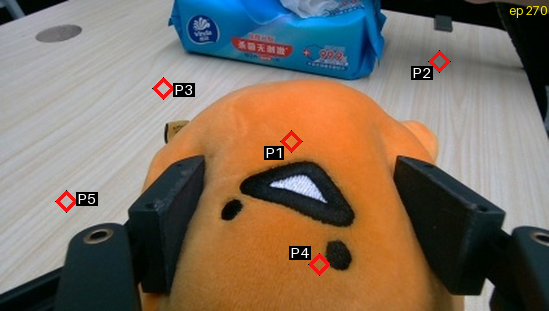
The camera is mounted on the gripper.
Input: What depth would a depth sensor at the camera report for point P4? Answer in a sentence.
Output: Along the camera's viewing axis, point P4 is 66 millimetres out.
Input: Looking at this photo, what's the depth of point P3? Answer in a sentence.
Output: Point P3 lies at roughly 266 millimetres from the camera.
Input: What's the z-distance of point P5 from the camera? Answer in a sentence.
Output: Measured from the camera, point P5 is 181 millimetres away.
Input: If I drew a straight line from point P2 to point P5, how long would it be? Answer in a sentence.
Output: distance from point P2 to point P5 is roughly 365 millimetres
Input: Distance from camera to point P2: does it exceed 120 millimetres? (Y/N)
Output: Y
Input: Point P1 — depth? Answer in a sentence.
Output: The range from the camera to point P1 is 84 millimetres.
